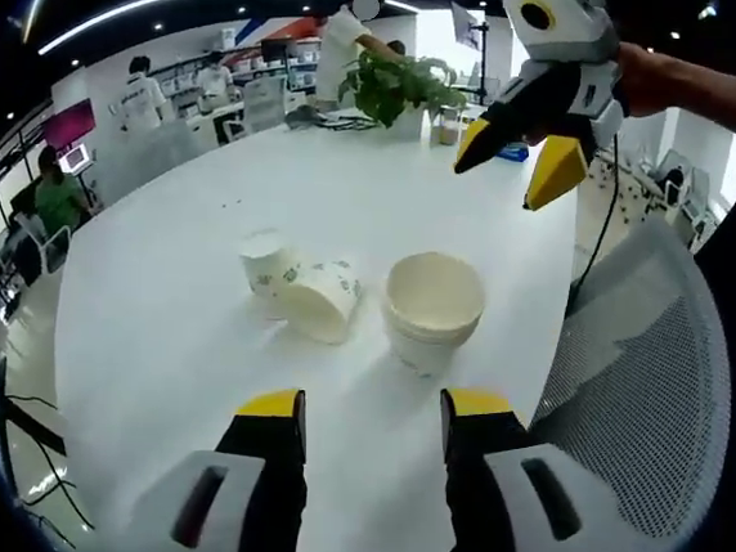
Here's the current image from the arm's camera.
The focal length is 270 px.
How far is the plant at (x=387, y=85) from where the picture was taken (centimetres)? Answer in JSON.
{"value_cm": 61.6}
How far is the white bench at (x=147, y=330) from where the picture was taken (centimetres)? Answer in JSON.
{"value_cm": 27.8}
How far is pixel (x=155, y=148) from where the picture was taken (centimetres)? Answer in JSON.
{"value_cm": 69.7}
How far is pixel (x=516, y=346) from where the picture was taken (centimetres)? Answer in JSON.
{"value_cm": 25.7}
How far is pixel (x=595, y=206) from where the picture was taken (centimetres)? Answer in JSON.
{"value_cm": 210.8}
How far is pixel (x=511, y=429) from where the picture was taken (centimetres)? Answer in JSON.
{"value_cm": 6.9}
